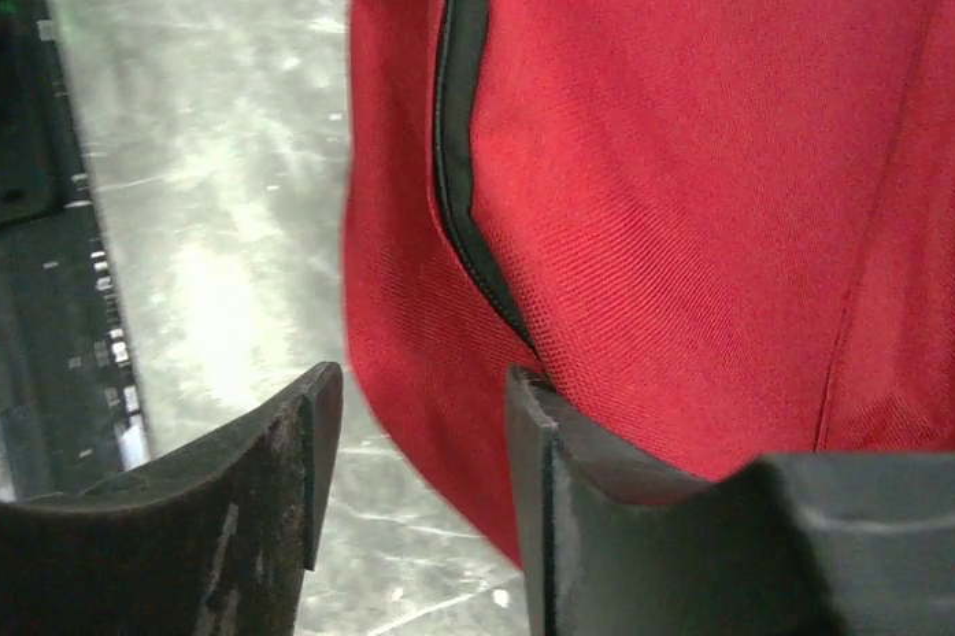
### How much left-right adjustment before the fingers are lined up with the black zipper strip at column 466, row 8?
1.0 cm to the right.

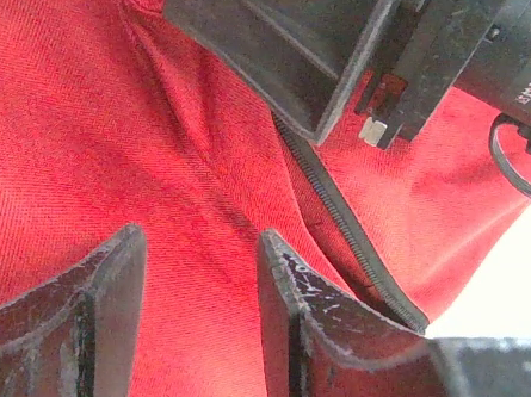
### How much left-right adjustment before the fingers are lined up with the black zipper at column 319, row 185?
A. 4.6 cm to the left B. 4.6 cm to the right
B

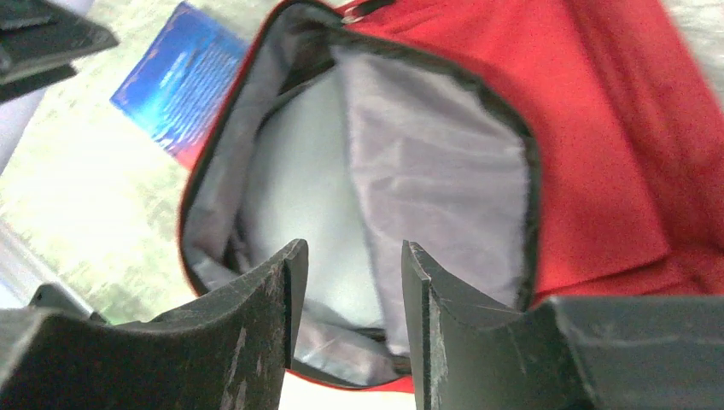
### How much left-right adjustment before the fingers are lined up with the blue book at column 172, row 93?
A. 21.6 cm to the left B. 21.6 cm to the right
A

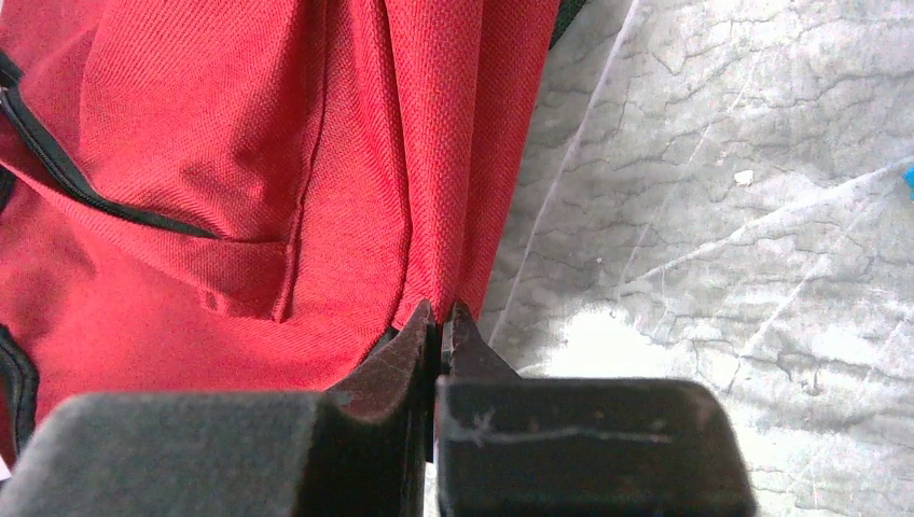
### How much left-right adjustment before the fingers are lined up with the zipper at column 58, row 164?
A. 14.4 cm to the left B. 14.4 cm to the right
A

